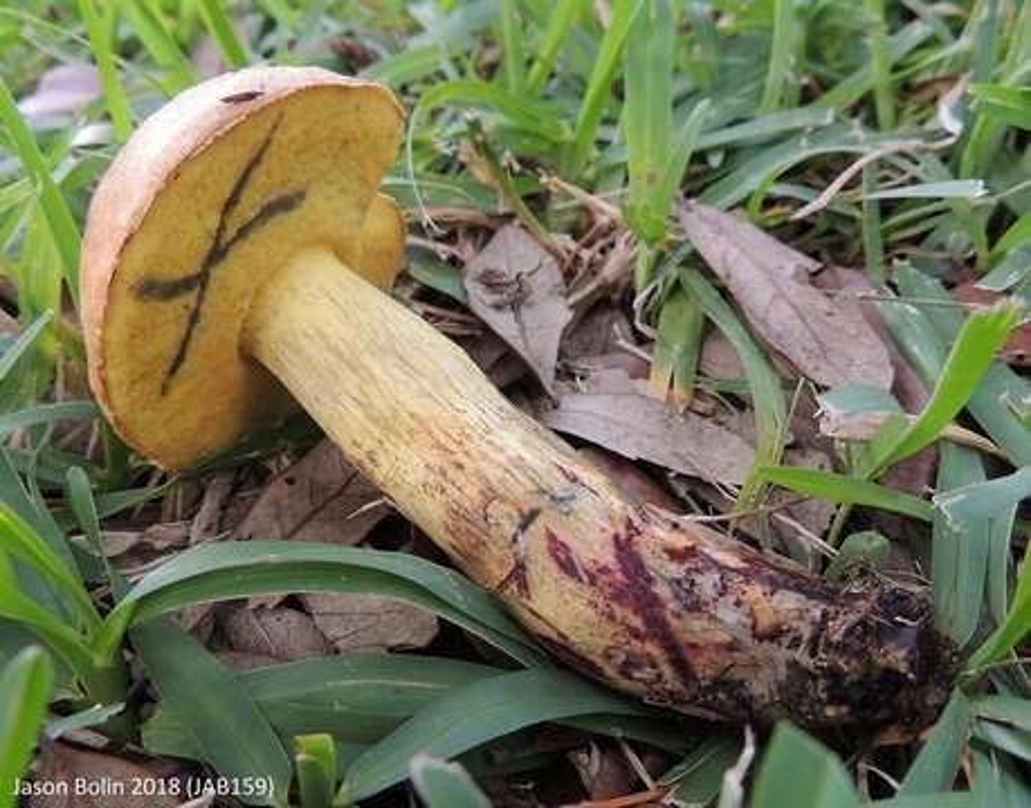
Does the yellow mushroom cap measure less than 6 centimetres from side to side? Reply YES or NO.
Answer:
YES
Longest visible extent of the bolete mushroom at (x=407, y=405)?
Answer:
11.2 centimetres
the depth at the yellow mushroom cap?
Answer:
20.0 centimetres
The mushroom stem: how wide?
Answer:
1.8 centimetres
